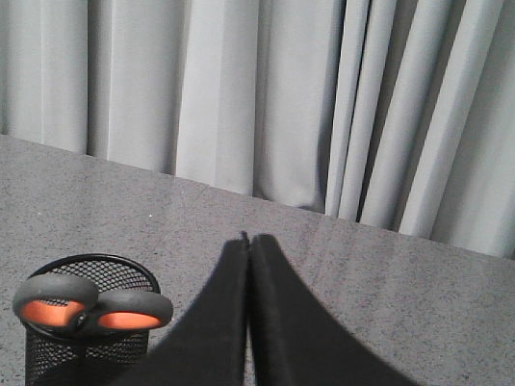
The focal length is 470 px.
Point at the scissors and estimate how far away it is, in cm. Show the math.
Position in the image: (66, 308)
Edge pixels: (15, 294), (165, 324)
Size in pixels = √((165 − 15)² + (324 − 294)²) = 153 px
Actual size ≈ 7.5 cm
Depth = focal length × actual size ÷ size in pixels = 470 × 7.5 ÷ 153 = 23.0 cm
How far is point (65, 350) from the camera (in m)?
0.28
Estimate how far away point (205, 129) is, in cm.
72.6
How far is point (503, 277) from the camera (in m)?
0.61
